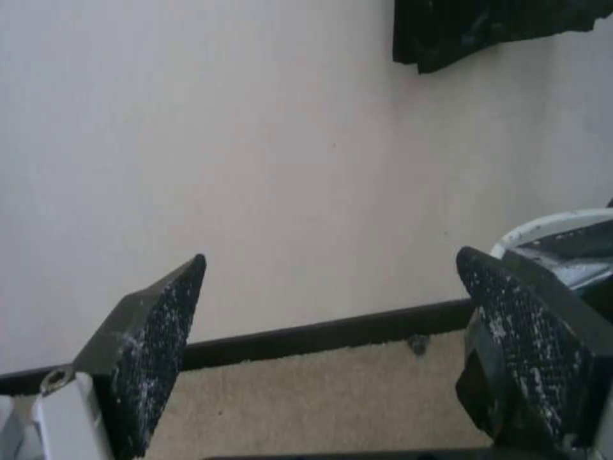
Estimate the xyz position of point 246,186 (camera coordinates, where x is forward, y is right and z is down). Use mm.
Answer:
(574, -112, -64)

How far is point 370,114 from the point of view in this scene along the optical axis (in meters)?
0.523

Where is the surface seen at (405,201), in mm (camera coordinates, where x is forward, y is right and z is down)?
(571, 180, -43)

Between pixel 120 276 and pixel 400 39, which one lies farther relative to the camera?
pixel 120 276

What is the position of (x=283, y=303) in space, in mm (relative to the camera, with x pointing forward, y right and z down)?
(656, -50, 112)

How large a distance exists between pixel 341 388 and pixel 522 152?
0.450 metres

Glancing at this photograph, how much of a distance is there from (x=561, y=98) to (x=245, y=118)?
1.716ft

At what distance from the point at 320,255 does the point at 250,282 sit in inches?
5.99

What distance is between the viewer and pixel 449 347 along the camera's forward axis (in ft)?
2.040

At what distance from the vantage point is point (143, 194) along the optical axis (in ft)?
1.915

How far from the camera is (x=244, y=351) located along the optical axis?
27.50 inches

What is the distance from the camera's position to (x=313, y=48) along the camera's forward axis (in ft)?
1.615

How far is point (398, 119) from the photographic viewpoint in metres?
0.524

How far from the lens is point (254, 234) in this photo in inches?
23.89

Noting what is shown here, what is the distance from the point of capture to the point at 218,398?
0.616 metres

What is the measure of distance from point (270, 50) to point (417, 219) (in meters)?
0.344

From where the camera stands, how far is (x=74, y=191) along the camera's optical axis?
583 millimetres

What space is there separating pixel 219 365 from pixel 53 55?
0.538m

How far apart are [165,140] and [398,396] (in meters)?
0.539
